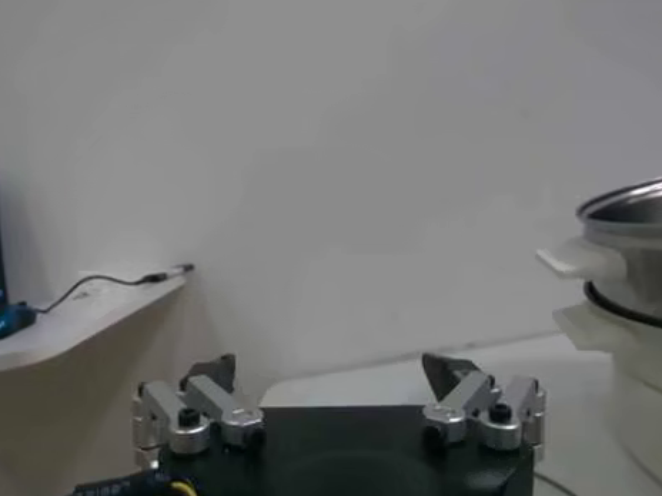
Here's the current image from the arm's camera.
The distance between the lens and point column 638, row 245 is 334 mm.
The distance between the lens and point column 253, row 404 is 776 mm.
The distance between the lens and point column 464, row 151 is 679 mm.
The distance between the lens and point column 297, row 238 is 725 mm.
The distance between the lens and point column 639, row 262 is 337 mm.
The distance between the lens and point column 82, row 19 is 709 mm.
